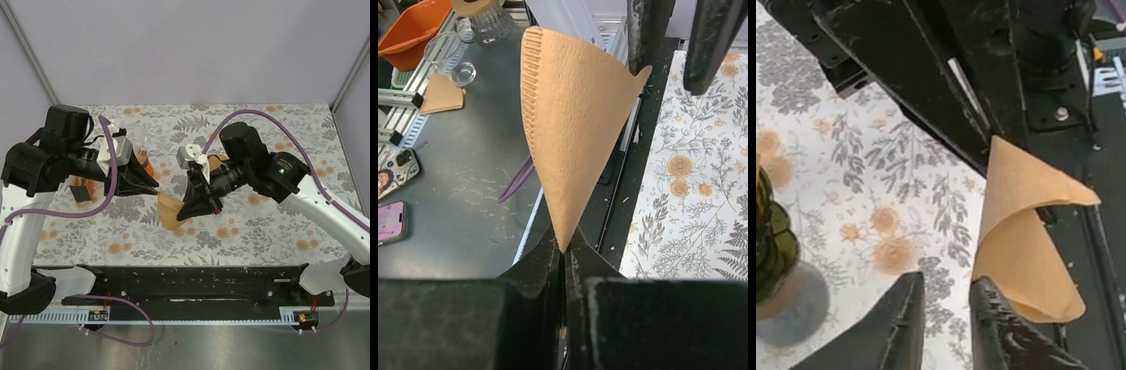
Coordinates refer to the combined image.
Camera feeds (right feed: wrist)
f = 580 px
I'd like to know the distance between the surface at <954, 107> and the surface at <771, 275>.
Roughly 29.1cm.
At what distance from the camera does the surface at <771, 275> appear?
Looks like 42.7cm.
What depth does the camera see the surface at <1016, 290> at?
19.4cm, roughly.
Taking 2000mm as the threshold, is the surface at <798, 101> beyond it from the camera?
nope
